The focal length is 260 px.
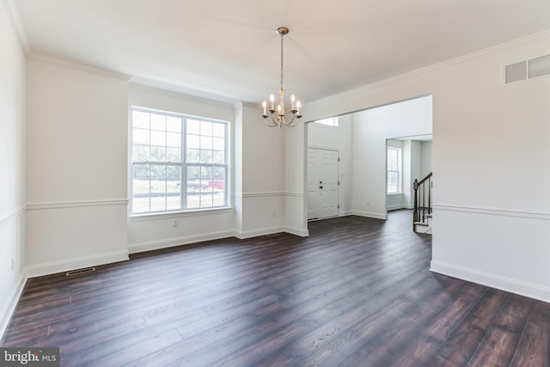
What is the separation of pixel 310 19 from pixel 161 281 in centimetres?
327

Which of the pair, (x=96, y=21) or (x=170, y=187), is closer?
(x=96, y=21)

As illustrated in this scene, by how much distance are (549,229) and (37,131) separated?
590 centimetres

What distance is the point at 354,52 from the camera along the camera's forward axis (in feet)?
9.95

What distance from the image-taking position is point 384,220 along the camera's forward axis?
7266 mm

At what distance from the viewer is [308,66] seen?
3432 mm

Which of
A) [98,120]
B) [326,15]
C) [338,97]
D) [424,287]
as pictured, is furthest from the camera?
[338,97]

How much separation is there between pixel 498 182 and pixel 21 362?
4572 millimetres

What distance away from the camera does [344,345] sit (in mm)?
1932

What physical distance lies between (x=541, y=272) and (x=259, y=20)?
3814 millimetres

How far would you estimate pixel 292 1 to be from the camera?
2.13m

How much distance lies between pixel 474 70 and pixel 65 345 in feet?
15.8

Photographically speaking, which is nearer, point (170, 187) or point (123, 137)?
point (123, 137)

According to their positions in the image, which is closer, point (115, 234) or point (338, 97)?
point (115, 234)

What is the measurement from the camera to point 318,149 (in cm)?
757

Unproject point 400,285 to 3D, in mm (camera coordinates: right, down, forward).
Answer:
(1461, 1187, 2965)

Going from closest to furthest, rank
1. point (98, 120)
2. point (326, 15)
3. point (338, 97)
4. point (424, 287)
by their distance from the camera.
1. point (326, 15)
2. point (424, 287)
3. point (98, 120)
4. point (338, 97)

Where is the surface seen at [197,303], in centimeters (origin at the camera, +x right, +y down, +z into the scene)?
(-78, 120, 255)

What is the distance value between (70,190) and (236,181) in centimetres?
273

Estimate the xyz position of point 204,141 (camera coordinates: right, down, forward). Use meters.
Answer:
(-1.38, -0.83, 5.03)

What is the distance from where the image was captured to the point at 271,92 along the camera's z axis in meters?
4.50

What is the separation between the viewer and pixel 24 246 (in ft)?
10.2

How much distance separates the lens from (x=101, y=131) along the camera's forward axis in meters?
3.62
